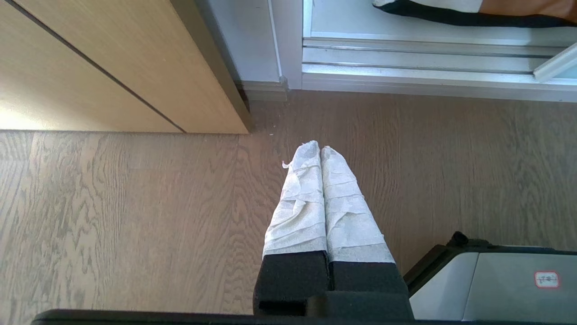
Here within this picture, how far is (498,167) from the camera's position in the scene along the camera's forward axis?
710mm

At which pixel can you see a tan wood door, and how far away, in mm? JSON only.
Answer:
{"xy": [113, 67], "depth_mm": 411}

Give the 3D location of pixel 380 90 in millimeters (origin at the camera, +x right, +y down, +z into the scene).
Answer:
(231, -193, 743)

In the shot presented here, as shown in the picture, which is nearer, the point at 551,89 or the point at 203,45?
the point at 203,45

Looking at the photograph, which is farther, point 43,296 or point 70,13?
point 43,296

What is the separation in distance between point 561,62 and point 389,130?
14.02 inches

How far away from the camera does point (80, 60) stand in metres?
0.392

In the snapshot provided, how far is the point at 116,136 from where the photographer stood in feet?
2.427

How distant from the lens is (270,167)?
720 mm

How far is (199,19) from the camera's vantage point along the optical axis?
35.8 cm

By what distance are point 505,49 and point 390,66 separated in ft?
0.897

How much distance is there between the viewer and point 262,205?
70.4cm

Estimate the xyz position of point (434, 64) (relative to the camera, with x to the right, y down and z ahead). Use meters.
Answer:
(0.339, -0.239, 0.683)

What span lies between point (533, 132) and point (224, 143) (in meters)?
0.770

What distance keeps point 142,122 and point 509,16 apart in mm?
812

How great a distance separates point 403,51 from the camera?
692 mm

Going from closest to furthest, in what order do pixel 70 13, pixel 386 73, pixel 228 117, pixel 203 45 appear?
pixel 70 13 < pixel 203 45 < pixel 228 117 < pixel 386 73

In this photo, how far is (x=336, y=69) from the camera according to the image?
69.1 cm
